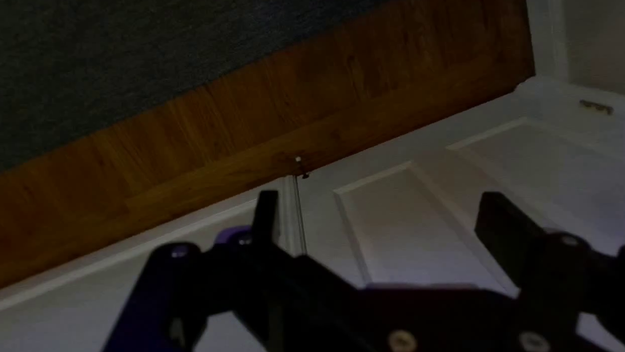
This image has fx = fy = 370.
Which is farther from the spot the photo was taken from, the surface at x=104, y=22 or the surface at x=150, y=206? the surface at x=150, y=206
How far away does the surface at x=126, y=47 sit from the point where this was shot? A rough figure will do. 1.09m
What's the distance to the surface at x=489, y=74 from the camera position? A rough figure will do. 1.24m
